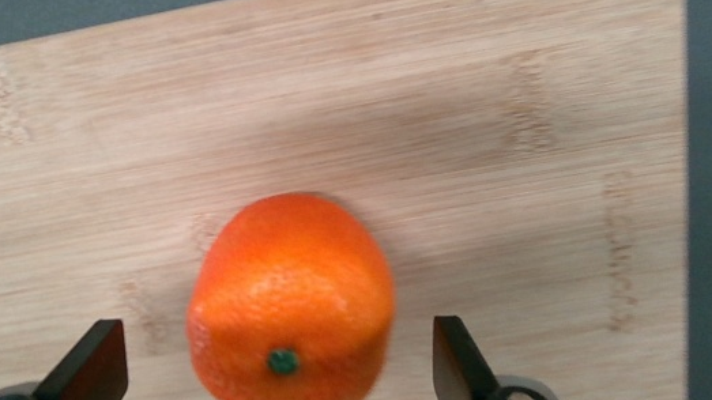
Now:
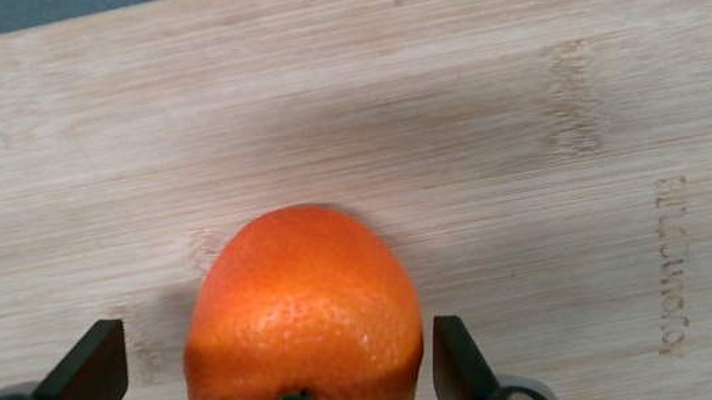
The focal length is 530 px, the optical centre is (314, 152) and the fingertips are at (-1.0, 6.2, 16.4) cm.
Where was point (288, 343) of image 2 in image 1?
[277, 306]
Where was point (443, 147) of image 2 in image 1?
[416, 143]
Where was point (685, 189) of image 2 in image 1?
[629, 183]
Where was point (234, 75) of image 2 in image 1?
[233, 78]
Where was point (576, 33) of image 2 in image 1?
[532, 44]
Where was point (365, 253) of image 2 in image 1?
[345, 232]
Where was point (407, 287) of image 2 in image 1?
[382, 264]
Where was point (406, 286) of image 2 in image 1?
[381, 262]
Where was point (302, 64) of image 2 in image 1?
[293, 69]
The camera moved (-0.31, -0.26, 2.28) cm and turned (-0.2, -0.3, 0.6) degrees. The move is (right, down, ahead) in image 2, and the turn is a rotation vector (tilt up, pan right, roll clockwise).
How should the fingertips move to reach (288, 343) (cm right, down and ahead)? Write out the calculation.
Match in image 1: (277, 306)
Lens distortion: small
Without the rotation = (277, 306) rotated by (0.2, 0.3, -0.6) degrees = (281, 304)
Shift in y = 304 - 343 = -39 px
Pixels from centre = 304 - 152 = 152 px
Depth = (focal length × move down - pixels from centre × move ahead) / shift = (530 × (-0.26) - 152 × 2.28) / (-39) = (-137.8 - 346.56) / (-39) = -484.36 / (-39) = 12.4 cm
Right of the camera = (x - centre x) × depth / focal length = (288 - 314) × 12.4 / 530 = -0.6 cm
Down from the camera = (y - centre y) × depth / focal length = (343 - 152) × 12.4 / 530 = 4.5 cm
From the fingertips = (right, down, depth) - fingertips = (-0.6, 4.5, 12.4) - (-1.0, 6.2, 16.4) = (0.4, -1.7, -4.0) cm
Between the fingers? no
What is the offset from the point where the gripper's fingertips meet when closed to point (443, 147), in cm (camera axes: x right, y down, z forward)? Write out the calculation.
Match in image 1: (416, 143)
Lens distortion: small
Without the rotation = (416, 143) rotated by (0.2, 0.3, -0.6) degrees = (419, 140)
Shift in x = 419 - 443 = -24 px
Pixels from centre = 419 - 314 = 105 px
Depth = (focal length × move right - pixels from centre × move ahead) / shift = (530 × (-0.31) - 105 × 2.28) / (-24) = (-164.3 - 239.4) / (-24) = -403.7 / (-24) = 16.8 cm
Right of the camera = (x - centre x) × depth / focal length = (443 - 314) × 16.8 / 530 = 4.1 cm
Down from the camera = (y - centre y) × depth / focal length = (147 - 152) × 16.8 / 530 = -0.2 cm
From the fingertips = (right, down, depth) - fingertips = (4.1, -0.2, 16.8) - (-1.0, 6.2, 16.4) = (5.1, -6.4, 0.4) cm
Between the fingers? no
